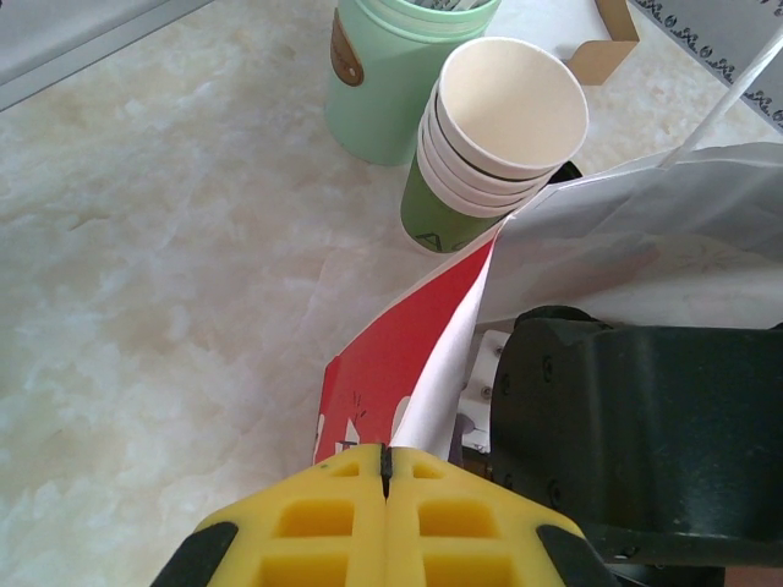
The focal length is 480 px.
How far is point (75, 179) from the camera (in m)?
0.36
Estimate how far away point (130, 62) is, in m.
0.40
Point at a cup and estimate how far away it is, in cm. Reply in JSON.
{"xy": [509, 103], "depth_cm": 30.4}
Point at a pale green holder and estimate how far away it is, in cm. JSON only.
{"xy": [400, 42], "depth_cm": 29.5}
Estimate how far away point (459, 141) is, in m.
0.25
